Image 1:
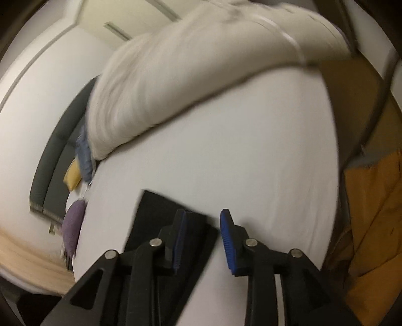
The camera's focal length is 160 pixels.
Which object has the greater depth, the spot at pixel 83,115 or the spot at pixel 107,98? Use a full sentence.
In terms of distance to the camera, between the spot at pixel 83,115 and the spot at pixel 107,98 the larger belongs to the spot at pixel 83,115.
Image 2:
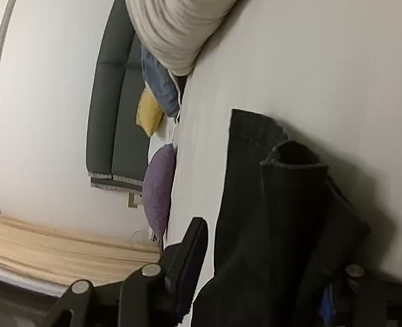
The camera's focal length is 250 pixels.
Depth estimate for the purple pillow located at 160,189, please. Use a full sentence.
The camera's distance to the purple pillow located at 160,189 comes out to 1.159 m.
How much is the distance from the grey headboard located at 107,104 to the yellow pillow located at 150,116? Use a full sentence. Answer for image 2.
Measured in 3D, the distance from the grey headboard located at 107,104 to the yellow pillow located at 150,116 is 0.656 m.
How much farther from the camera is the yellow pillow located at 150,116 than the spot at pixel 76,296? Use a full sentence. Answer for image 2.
From the viewpoint, the yellow pillow located at 150,116 is farther than the spot at pixel 76,296 by approximately 1.537 m.
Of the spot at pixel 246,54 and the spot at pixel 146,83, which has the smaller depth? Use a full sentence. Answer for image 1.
Of the spot at pixel 246,54 and the spot at pixel 146,83, the one in front from the camera's view is the spot at pixel 246,54.
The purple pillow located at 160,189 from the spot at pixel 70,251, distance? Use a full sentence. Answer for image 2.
Going straight from the purple pillow located at 160,189 to the spot at pixel 70,251 covers 1.513 m.
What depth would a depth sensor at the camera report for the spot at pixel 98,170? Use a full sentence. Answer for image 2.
The spot at pixel 98,170 has a depth from the camera of 2.148 m.
